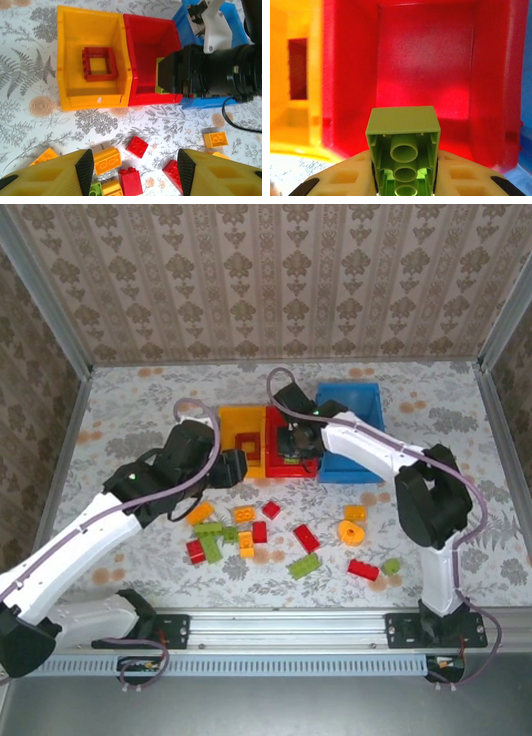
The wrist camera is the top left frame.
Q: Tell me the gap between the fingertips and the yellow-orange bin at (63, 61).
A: 214 millimeters
